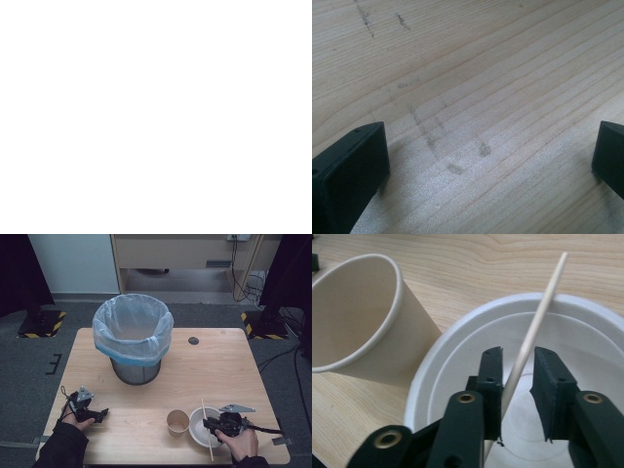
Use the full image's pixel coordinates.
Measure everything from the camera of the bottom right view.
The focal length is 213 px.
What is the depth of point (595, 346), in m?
0.131
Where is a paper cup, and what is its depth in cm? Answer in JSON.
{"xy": [347, 307], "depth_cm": 14.7}
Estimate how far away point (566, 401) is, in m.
0.073
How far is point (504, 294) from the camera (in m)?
0.196
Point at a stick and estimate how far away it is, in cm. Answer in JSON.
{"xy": [543, 300], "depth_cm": 12.7}
